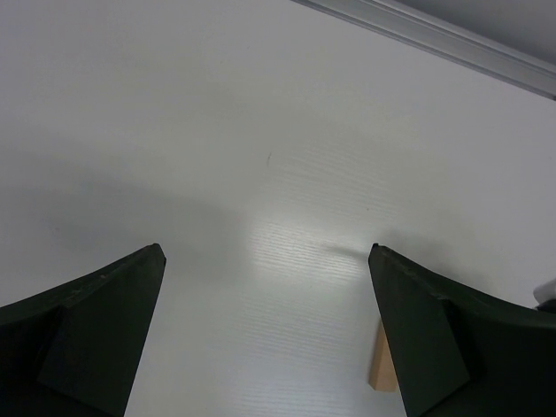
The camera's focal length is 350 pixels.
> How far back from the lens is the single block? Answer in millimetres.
The single block sits about 370 mm away.
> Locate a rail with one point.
(436, 36)
